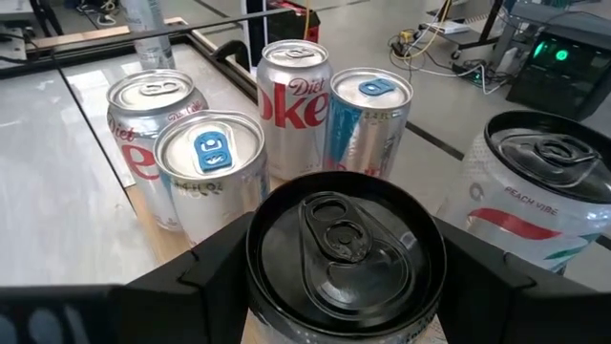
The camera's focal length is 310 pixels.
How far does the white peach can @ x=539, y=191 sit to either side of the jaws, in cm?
It's 7.0 cm to the right.
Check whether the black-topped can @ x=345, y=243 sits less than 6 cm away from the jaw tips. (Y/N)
Y.
